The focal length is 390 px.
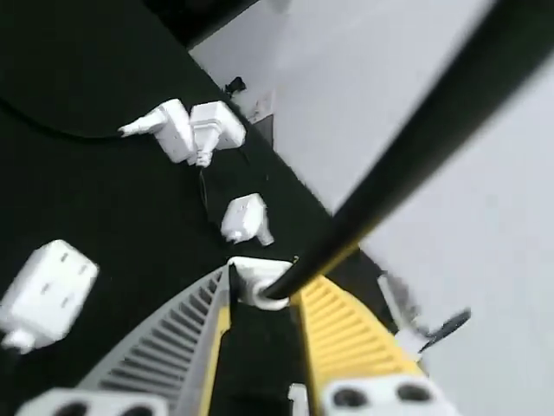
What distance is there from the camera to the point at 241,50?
1.500 metres

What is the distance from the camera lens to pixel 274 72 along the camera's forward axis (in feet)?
4.448

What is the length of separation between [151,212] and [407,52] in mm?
979

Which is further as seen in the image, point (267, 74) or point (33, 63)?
point (267, 74)

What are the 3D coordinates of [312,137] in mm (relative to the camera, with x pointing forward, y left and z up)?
(1155, -128, 195)

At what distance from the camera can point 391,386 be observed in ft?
0.249

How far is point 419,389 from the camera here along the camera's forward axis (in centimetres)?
7.5

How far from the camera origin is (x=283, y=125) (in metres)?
1.239

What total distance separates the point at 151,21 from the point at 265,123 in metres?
0.893

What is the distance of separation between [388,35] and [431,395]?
1205 millimetres

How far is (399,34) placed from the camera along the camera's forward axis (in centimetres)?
109.9

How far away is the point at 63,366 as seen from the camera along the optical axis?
0.693 feet

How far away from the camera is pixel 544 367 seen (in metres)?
0.660

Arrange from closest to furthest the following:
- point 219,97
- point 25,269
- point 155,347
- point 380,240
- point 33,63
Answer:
point 155,347 → point 25,269 → point 33,63 → point 219,97 → point 380,240

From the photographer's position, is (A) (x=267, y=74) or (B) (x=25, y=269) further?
(A) (x=267, y=74)

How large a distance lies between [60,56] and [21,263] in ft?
0.514

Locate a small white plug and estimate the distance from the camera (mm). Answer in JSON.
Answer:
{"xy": [253, 276], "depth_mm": 122}

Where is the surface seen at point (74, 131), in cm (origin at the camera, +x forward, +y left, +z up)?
(27.1, 13.3, 5.0)
